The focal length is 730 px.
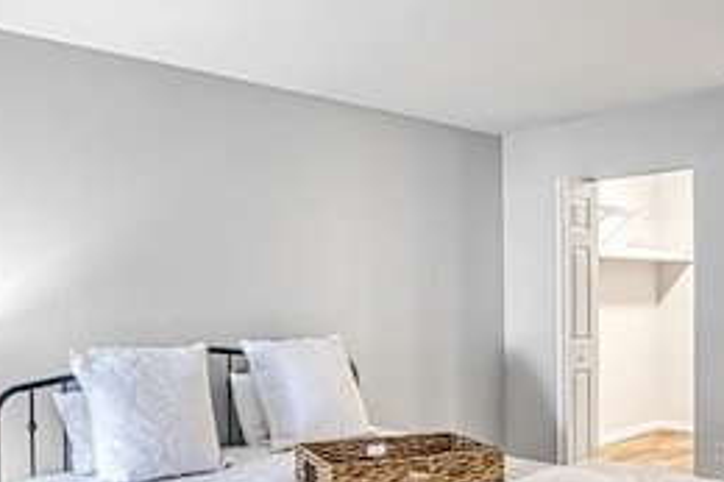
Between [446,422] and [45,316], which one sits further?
[446,422]

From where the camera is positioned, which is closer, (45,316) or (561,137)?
(45,316)

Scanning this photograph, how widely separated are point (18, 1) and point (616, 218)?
547 cm

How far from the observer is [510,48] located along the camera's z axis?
3719 millimetres

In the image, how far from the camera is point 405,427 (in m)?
4.81

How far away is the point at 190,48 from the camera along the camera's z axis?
356cm

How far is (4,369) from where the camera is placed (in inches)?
123

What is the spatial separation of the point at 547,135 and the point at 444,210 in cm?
95

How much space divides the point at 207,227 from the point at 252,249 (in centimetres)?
31

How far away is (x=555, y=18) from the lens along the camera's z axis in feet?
10.9

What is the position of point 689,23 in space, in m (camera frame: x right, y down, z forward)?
(1.42, -0.93, 3.41)

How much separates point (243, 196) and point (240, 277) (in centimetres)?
46

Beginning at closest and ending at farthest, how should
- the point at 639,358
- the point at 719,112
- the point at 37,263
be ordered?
the point at 37,263
the point at 719,112
the point at 639,358

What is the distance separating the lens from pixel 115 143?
359 centimetres

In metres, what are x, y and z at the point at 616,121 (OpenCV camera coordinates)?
(1.68, -0.77, 5.09)

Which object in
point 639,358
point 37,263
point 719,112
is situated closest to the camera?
point 37,263

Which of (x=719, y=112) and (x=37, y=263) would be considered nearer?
(x=37, y=263)

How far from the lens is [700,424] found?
4589mm

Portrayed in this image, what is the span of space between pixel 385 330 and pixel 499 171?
1699mm

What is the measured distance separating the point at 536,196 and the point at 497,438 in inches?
72.1

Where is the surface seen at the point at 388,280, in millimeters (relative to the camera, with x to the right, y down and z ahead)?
(157, 278, 4864)

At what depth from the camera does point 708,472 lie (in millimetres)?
4509

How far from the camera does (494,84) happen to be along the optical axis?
14.3 ft
